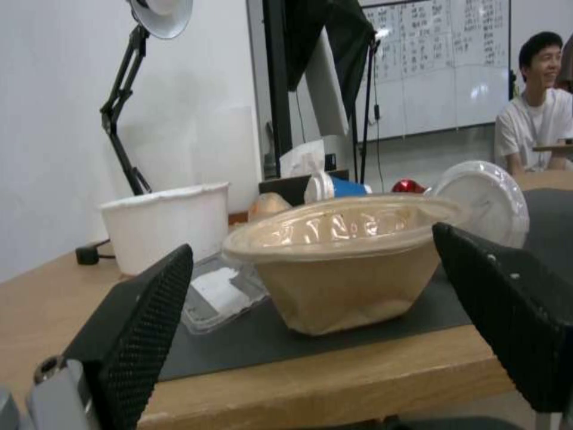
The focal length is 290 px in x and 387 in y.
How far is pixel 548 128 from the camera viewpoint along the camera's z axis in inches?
71.30

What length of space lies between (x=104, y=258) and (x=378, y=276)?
601 millimetres

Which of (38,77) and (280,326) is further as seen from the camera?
(38,77)

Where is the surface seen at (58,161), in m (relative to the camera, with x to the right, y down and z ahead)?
(-0.621, -0.114, 0.771)

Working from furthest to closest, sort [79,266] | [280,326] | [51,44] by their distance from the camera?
[51,44]
[79,266]
[280,326]

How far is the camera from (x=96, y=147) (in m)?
0.78

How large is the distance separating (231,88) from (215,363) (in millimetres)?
675

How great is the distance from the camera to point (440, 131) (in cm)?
269.8

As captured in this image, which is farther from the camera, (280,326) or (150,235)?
(150,235)

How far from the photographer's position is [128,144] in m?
0.78

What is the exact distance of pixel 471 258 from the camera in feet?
0.32

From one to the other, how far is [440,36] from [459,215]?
291.6 centimetres

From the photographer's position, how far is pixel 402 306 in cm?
23.2

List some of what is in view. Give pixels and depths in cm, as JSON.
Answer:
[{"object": "tan bowl", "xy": [346, 262], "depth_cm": 19.7}]

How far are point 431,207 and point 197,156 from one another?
65.8 centimetres

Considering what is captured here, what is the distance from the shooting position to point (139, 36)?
22.84 inches

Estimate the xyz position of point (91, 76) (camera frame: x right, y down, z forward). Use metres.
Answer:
(-0.519, -0.280, 0.754)

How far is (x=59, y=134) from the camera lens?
76.3cm
